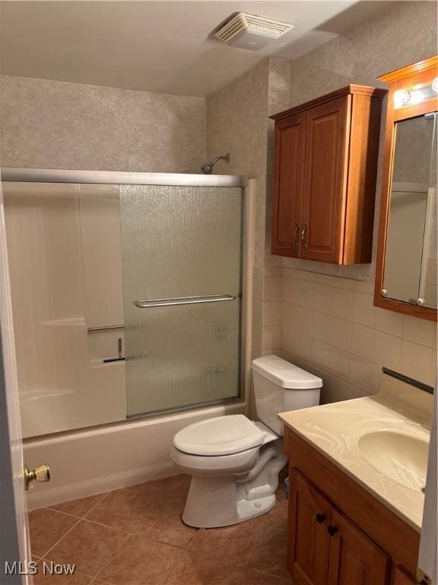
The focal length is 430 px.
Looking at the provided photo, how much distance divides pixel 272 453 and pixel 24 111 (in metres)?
2.52

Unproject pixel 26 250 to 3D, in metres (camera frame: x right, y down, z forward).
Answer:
(-1.14, -0.25, 2.58)

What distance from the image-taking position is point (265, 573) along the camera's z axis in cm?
192

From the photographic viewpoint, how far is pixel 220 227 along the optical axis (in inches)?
106

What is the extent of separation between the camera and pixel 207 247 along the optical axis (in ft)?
8.84

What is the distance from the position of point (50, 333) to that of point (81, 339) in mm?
197

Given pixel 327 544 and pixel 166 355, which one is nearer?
pixel 327 544

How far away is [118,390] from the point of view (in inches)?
110

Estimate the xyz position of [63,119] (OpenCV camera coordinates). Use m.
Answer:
(-1.00, -1.11, 2.78)

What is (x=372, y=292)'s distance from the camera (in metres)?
2.00

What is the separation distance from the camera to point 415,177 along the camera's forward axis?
1.65 m

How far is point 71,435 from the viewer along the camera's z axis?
247 cm

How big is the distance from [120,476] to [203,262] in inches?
54.0

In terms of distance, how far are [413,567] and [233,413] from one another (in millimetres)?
1810

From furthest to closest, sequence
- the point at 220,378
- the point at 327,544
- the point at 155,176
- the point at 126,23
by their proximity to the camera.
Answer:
the point at 220,378 > the point at 155,176 > the point at 126,23 > the point at 327,544

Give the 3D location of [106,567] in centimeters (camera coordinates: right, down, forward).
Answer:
(-51, 125, 197)

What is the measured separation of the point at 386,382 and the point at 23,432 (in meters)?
1.94

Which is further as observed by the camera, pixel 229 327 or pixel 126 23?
pixel 229 327

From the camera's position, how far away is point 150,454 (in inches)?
104

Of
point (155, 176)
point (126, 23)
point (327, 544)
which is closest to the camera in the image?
point (327, 544)

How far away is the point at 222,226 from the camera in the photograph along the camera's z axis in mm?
2707

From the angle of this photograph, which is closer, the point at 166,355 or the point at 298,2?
the point at 298,2

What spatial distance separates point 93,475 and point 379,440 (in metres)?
1.67
